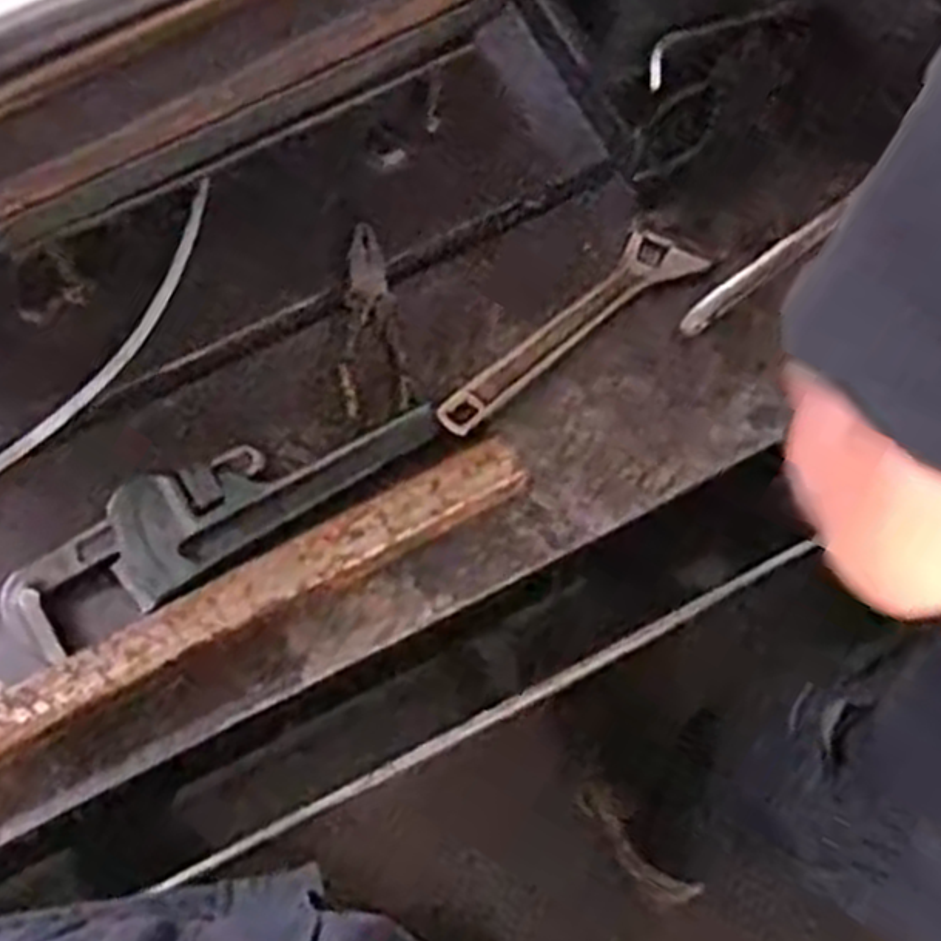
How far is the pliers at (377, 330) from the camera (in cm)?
96.5
